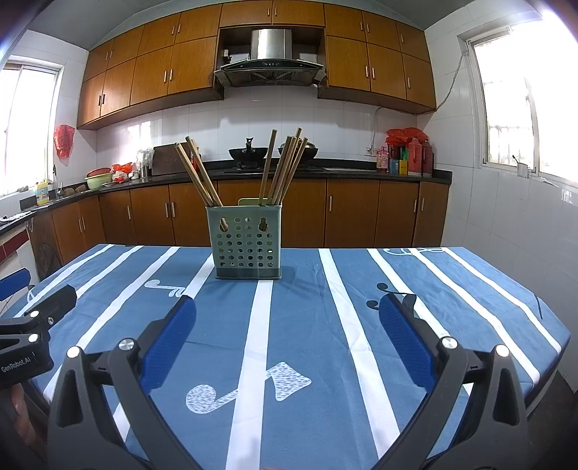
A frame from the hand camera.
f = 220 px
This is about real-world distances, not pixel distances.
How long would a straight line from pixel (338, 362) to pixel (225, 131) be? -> They're about 6.9 feet apart.
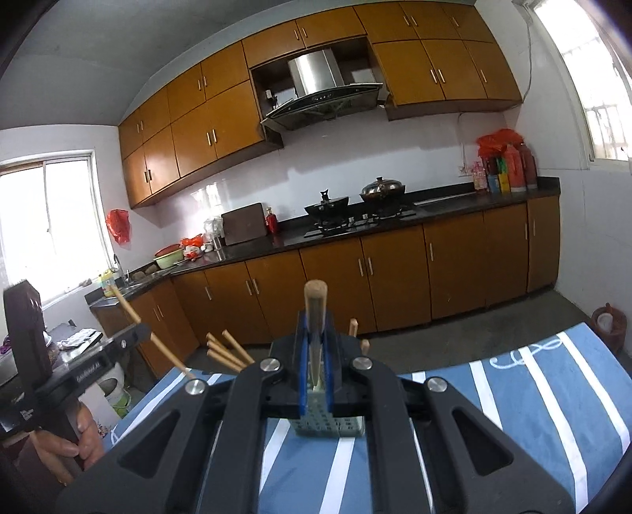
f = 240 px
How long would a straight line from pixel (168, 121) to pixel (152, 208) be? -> They're about 3.5 feet apart.
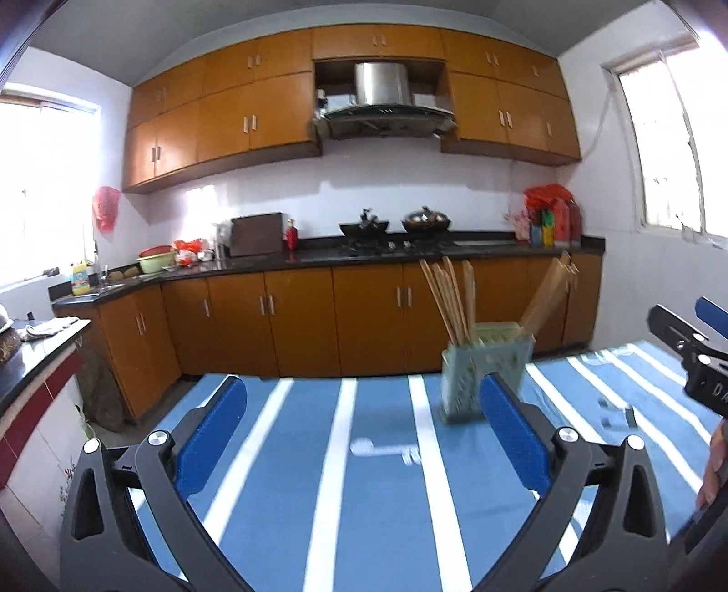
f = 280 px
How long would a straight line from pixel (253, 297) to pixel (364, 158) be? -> They're about 4.1 feet apart.
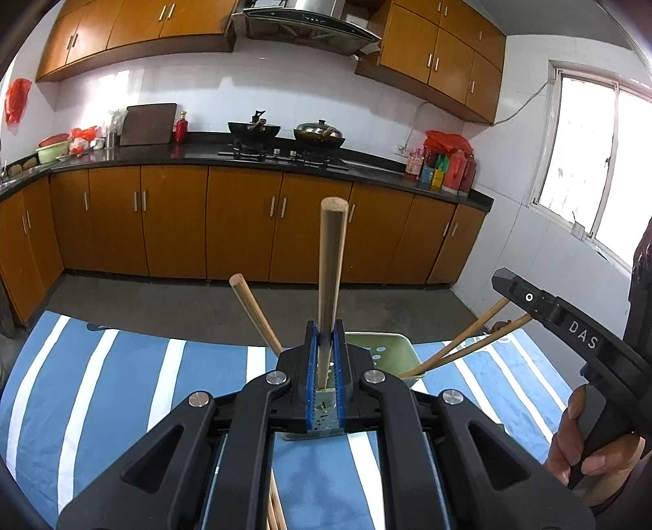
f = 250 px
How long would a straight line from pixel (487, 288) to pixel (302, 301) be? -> They're about 4.7 feet apart.
